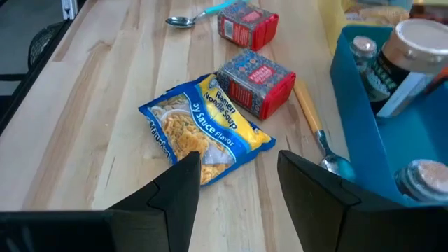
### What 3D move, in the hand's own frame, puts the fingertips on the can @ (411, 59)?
17.4 centimetres right, 3.8 centimetres up, 13.4 centimetres forward.

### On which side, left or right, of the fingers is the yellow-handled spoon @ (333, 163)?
Right.

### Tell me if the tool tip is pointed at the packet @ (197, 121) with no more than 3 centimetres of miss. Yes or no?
No.

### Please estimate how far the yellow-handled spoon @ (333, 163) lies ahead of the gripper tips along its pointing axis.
About 12.8 centimetres.

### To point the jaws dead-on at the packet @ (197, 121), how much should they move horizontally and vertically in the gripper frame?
4.0 centimetres left, 3.2 centimetres down.

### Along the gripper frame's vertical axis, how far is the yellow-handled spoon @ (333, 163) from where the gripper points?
7.4 centimetres down.

